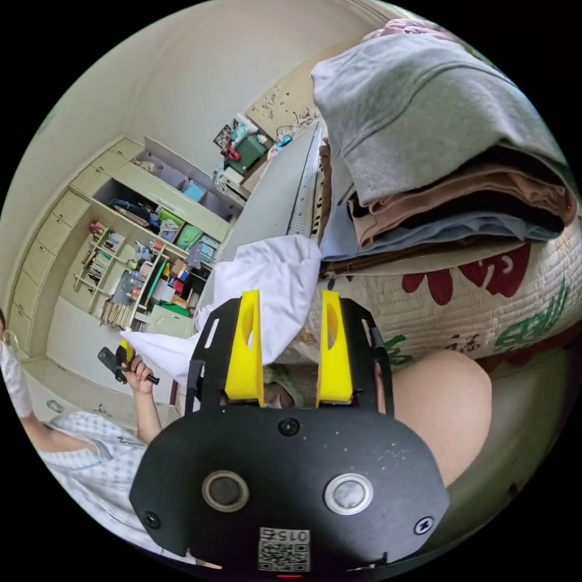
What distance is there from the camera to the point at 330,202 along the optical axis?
0.898ft

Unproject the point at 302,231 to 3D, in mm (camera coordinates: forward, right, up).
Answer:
(343, 29, 135)

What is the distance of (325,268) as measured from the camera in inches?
9.55

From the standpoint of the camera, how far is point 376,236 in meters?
0.172

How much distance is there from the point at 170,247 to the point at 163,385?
2.169 metres

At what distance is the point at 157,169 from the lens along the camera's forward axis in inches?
75.40

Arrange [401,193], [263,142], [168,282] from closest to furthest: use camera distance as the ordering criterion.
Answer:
[401,193] → [263,142] → [168,282]

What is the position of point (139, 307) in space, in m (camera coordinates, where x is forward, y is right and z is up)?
(1.667, -1.861, -0.130)

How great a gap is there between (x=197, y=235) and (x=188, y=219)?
0.987 ft

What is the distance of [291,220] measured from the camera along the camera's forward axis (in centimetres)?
39.2

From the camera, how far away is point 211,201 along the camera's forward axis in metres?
2.771

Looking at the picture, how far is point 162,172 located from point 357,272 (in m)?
3.620

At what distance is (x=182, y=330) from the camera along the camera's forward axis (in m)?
2.023

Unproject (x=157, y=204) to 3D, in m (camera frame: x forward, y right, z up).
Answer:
(1.874, -1.925, 1.363)

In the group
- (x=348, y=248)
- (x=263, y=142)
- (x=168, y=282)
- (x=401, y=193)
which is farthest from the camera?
(x=168, y=282)

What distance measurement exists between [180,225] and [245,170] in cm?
123.9

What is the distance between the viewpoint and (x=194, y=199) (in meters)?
2.402

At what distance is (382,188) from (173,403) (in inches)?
133.74

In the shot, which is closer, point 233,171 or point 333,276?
point 333,276

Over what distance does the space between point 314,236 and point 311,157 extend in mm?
465

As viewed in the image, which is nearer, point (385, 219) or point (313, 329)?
point (385, 219)

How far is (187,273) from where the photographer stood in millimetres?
2149

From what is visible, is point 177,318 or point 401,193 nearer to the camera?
point 401,193
